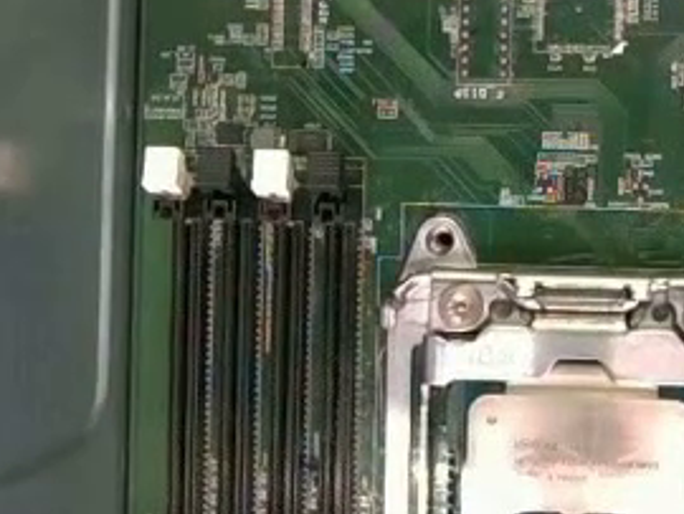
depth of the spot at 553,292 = 18.7 cm
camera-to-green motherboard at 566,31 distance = 18.9 cm
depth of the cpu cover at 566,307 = 18.7 cm
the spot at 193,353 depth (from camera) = 20.6 cm
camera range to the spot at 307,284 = 20.2 cm
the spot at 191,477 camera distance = 21.0 cm
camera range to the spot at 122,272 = 20.9 cm
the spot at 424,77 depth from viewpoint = 19.6 cm
